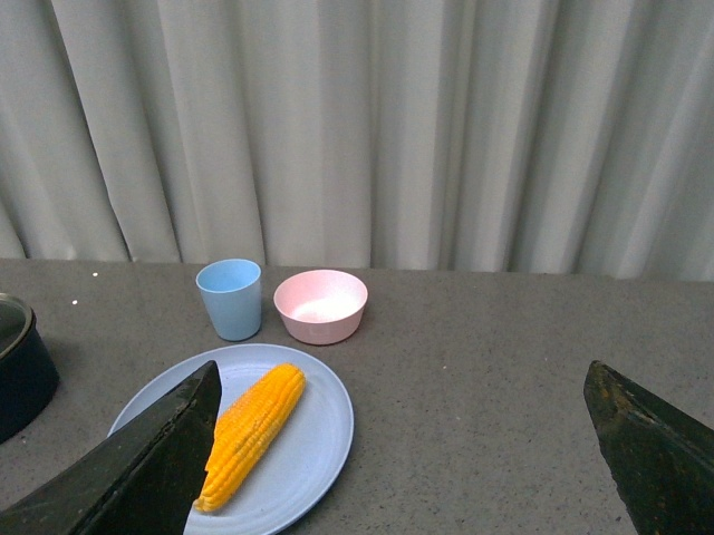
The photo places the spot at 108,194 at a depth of 667 millimetres.
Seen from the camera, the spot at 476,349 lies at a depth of 542 millimetres.
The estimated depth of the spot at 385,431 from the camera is 436 millimetres.
